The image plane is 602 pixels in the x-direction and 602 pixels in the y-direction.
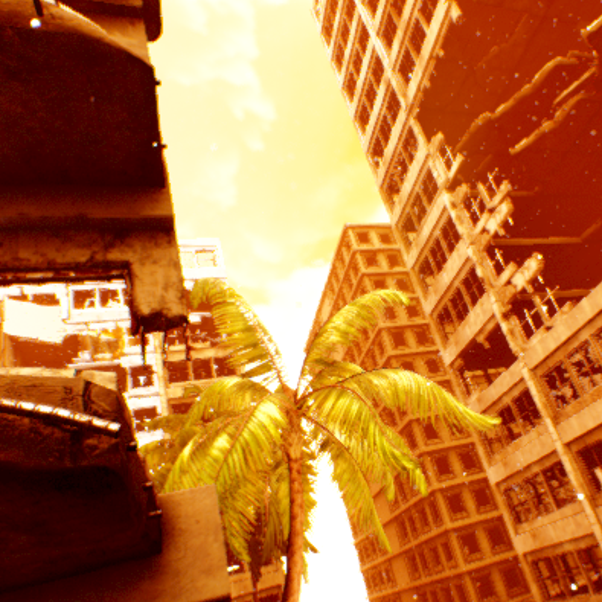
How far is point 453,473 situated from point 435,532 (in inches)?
191

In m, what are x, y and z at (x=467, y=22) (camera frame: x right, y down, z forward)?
(8.69, -13.91, 26.10)

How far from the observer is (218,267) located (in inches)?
1480

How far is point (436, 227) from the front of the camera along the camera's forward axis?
23.7m

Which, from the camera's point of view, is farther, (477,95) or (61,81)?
(477,95)

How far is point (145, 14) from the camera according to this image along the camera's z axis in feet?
21.1

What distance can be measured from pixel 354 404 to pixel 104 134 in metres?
4.63

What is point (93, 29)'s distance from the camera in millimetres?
3684

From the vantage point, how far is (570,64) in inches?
828

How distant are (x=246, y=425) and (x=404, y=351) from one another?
36.6 m

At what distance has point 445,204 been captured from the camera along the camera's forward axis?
22.5 m

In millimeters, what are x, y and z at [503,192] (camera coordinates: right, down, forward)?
(7955, -4096, 18719)

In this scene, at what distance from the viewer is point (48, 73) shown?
3675 mm

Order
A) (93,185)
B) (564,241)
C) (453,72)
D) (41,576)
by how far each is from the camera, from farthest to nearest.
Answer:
(453,72)
(564,241)
(93,185)
(41,576)

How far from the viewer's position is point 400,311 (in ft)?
149

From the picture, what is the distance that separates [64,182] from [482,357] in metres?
22.2

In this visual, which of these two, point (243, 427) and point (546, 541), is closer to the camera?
point (243, 427)

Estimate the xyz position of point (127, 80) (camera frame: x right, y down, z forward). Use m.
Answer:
(-1.12, -1.45, 3.79)

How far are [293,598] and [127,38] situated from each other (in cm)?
735

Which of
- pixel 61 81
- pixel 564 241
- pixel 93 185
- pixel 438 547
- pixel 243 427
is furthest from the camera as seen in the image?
pixel 438 547

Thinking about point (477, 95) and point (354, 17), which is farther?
point (354, 17)

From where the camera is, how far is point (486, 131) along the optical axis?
76.8 feet

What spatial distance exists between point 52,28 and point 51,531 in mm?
3014
